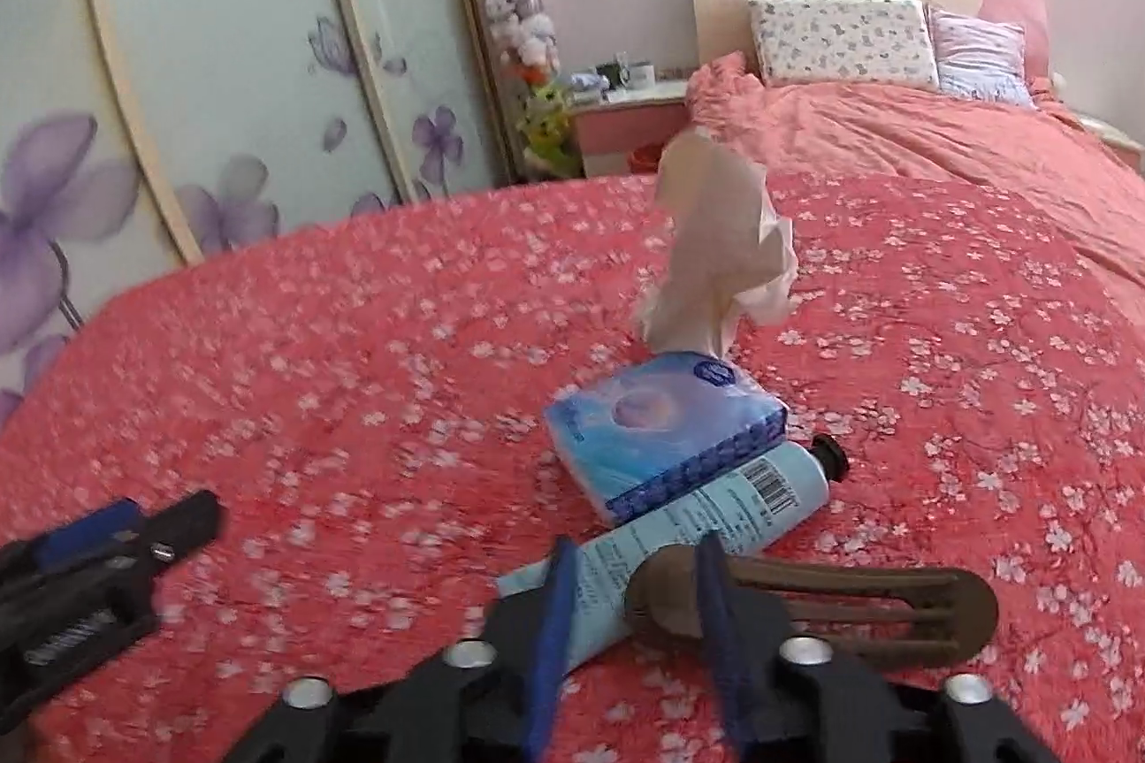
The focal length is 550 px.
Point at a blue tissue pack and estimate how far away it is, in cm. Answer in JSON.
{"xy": [667, 423], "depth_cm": 17.6}
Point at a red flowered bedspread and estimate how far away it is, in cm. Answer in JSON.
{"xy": [357, 384], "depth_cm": 25.1}
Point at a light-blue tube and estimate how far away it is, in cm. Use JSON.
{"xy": [774, 492], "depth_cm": 15.5}
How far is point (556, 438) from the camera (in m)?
0.18
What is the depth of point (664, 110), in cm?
162.7
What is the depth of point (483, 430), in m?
0.22
